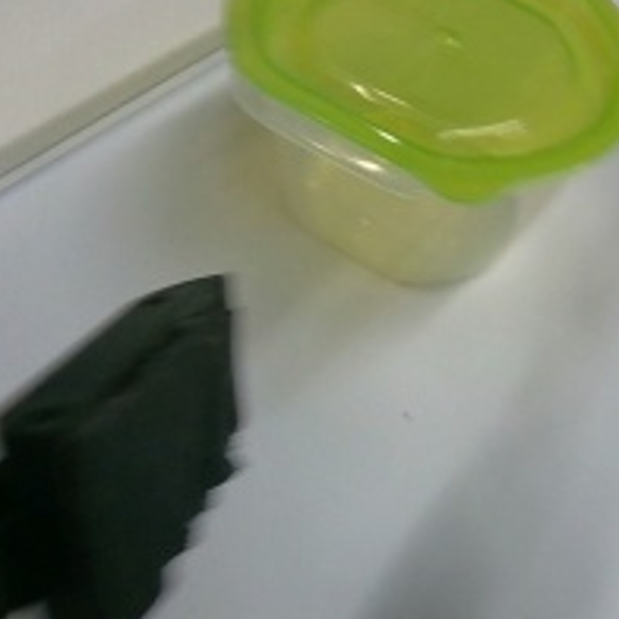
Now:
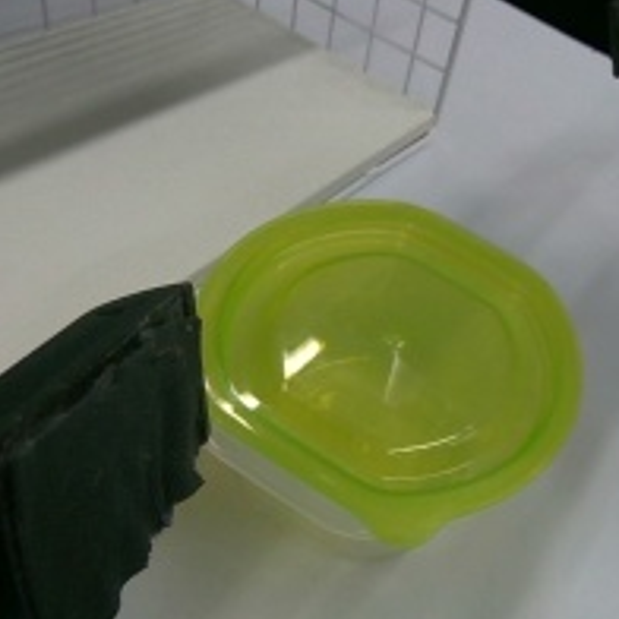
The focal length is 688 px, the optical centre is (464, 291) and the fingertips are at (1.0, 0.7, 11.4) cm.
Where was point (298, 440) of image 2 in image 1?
[345, 107]
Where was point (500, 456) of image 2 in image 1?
[563, 137]
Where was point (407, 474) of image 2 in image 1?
[466, 150]
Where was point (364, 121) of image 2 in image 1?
out of view
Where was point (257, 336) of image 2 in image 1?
[297, 30]
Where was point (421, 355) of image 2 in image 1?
[474, 55]
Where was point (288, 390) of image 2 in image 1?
[336, 74]
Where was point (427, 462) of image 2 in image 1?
[487, 139]
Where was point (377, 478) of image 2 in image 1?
[434, 146]
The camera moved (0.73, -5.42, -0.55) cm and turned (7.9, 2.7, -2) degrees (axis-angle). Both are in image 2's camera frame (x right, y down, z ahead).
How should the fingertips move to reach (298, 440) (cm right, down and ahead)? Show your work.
Same point in image 1: (345, 107)
Lens distortion: small
Without the rotation = (345, 107) rotated by (-7.9, -2.7, 2) degrees = (320, 200)
Shift in y = 200 − 440 = -240 px
Pixels from centre = 200 − 291 = -91 px
Depth = (focal length × move down − pixels from centre × move ahead) / shift = (688 × (-5.42) − (-91) × (-0.55)) / (-240) = (-3728.96 − 50.05) / (-240) = -3779.01 / (-240) = 15.7 cm
Right of the camera = (x − centre x) × depth / focal length = (298 − 464) × 15.7 / 688 = -3.8 cm
Down from the camera = (y − centre y) × depth / focal length = (440 − 291) × 15.7 / 688 = 3.4 cm
From the fingertips = (right, down, depth) − fingertips = (-3.8, 3.4, 15.7) − (1.0, 0.7, 11.4) = (-4.8, 2.7, 4.3) cm
Is that point where the fingertips would close? no
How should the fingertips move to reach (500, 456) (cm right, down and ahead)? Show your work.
Same point in image 1: (563, 137)
Lens distortion: small
Without the rotation = (563, 137) rotated by (-7.9, -2.7, 2) degrees = (532, 238)
Shift in y = 238 − 456 = -218 px
Pixels from centre = 238 − 291 = -53 px
Depth = (focal length × move down − pixels from centre × move ahead) / shift = (688 × (-5.42) − (-53) × (-0.55)) / (-218) = (-3728.96 − 29.15) / (-218) = -3758.11 / (-218) = 17.2 cm
Right of the camera = (x − centre x) × depth / focal length = (500 − 464) × 17.2 / 688 = 0.9 cm
Down from the camera = (y − centre y) × depth / focal length = (456 − 291) × 17.2 / 688 = 4.1 cm
From the fingertips = (right, down, depth) − fingertips = (0.9, 4.1, 17.2) − (1.0, 0.7, 11.4) = (-0.1, 3.4, 5.8) cm
Is that point where the fingertips would close? no
